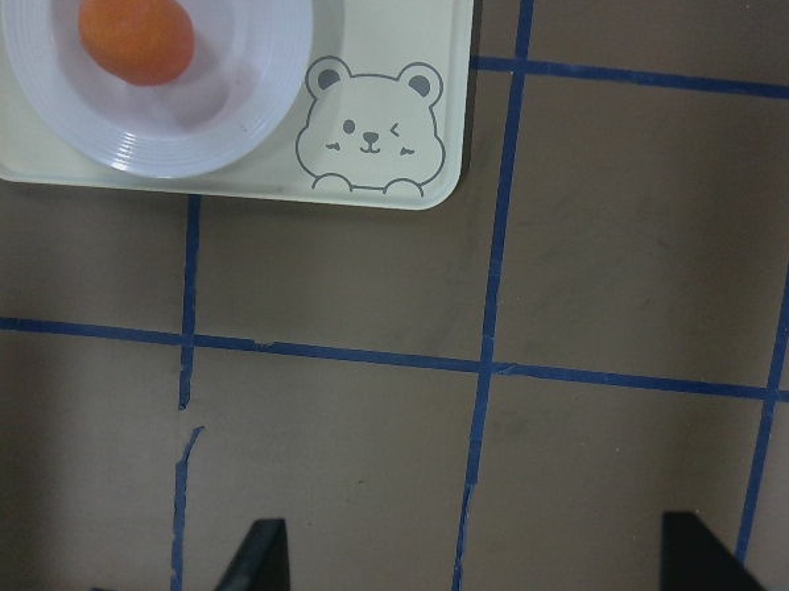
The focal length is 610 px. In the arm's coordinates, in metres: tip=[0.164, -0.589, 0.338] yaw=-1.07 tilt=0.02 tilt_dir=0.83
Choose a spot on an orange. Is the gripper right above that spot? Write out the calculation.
Orange: pixel (136, 33)
Spot straight below the gripper: (444, 341)
Error right in the picture ≈ -0.200 m
Error up in the picture ≈ 0.221 m
Picture right, in the arm's axes = (cos(yaw), sin(yaw)) = (cos(-1.07), sin(-1.07)) = (0.480, -0.877)
Picture up, in the arm's axes = (-sin(yaw), cos(yaw)) = (0.877, 0.480)
Move = error right · picture right + error up · picture up = -0.200 · (0.480, -0.877) + 0.221 · (0.877, 0.480) = (0.098, 0.281) m
Goal = tip + move = (0.164, -0.589) + (0.098, 0.281) = (0.262, -0.308) m
Distance to move = √(0.098² + 0.281²) = 0.298 m
Lined up (within 0.02 m)? 0.298 ≥ 0.02, so no
